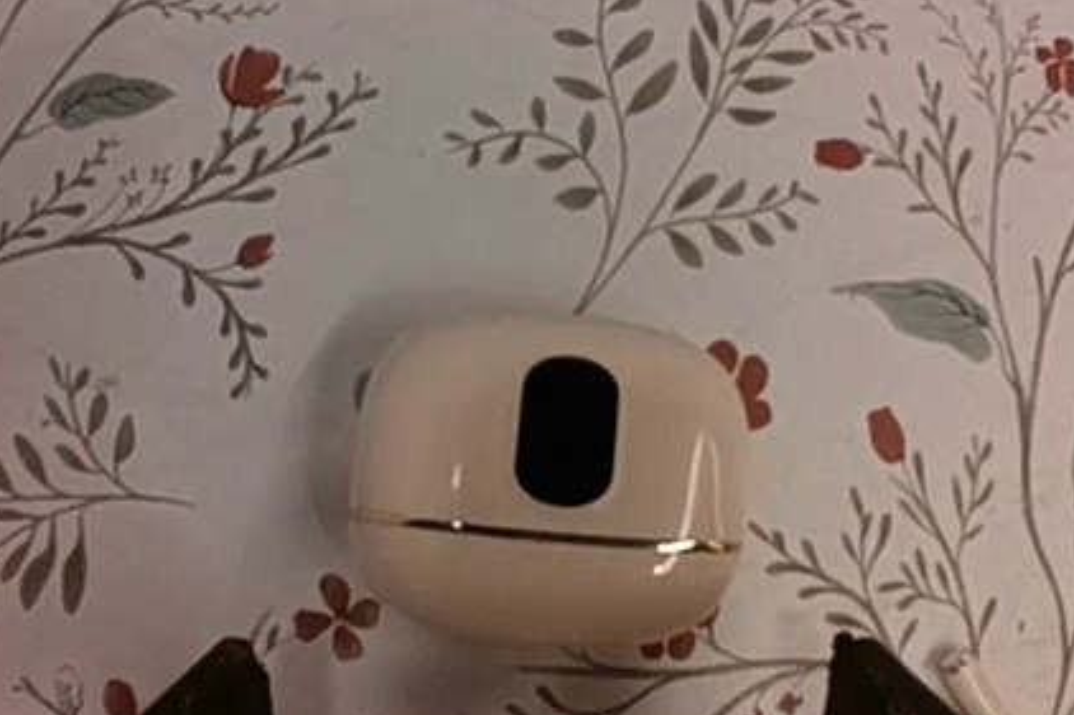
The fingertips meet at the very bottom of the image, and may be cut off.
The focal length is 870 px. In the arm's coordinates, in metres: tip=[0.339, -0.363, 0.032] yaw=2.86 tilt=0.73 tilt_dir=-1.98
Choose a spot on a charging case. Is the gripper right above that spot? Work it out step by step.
Charging case: at (548, 464)
Going straight down, the gripper lands at: (528, 648)
Offset right in the picture: about 0.000 m
Offset up in the picture: about 0.027 m
Picture right, in the arm's axes = (cos(yaw), sin(yaw)) = (cos(2.86), sin(2.86)) = (-0.961, 0.278)
Picture up, in the arm's axes = (-sin(yaw), cos(yaw)) = (-0.278, -0.961)
Move = offset right * picture right + offset up * picture up = 0.000 * (-0.961, 0.278) + 0.027 * (-0.278, -0.961) = (-0.008, -0.026) m
Target = tip + move = (0.339, -0.363) + (-0.008, -0.026) = (0.331, -0.389) m
Distance to move = sqrt((-0.008)^2 + (-0.026)^2) = 0.027 m
Lined up (within 0.02 m)? 0.027 >= 0.02, so no
